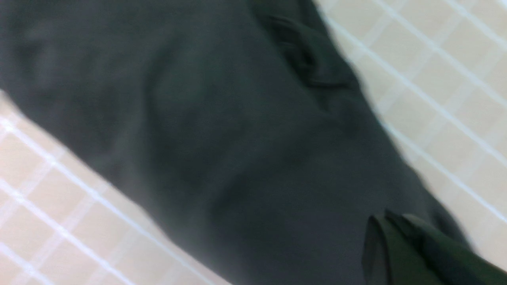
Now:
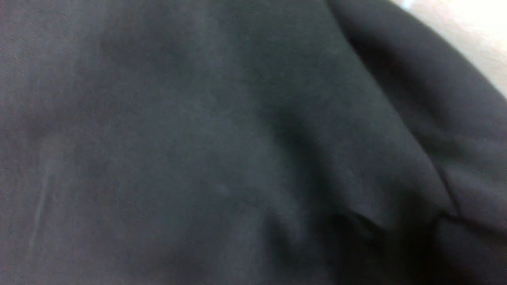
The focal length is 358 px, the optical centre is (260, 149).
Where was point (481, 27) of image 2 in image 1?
[471, 215]
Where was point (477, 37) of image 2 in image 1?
[469, 219]
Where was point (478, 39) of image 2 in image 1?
[469, 219]
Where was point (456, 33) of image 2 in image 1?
[462, 216]
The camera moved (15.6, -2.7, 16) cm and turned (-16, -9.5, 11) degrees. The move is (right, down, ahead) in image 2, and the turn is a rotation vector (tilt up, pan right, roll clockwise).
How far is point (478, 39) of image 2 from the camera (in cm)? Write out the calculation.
In image 1: (469, 219)
Lens distortion: small
Corrected for the turn = (469, 219) rotated by (16, 9.5, -11) degrees = (559, 68)
Disparity in x = 559 - 478 = 81 px
Pixels from centre = 559 - 260 = 299 px
Depth = (focal length * move right - pixels from centre * move ahead) / disparity = (358 * 15.6 - 299 * 16) / 81 = (5584.8 - 4784) / 81 = 800.8 / 81 = 9.9 cm
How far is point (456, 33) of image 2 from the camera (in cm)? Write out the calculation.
In image 1: (462, 216)
Lens distortion: small
Corrected for the turn = (462, 216) rotated by (16, 9.5, -11) degrees = (550, 67)
Disparity in x = 550 - 456 = 94 px
Pixels from centre = 550 - 260 = 290 px
Depth = (focal length * move right - pixels from centre * move ahead) / disparity = (358 * 15.6 - 290 * 16) / 94 = (5584.8 - 4640) / 94 = 944.8 / 94 = 10.1 cm
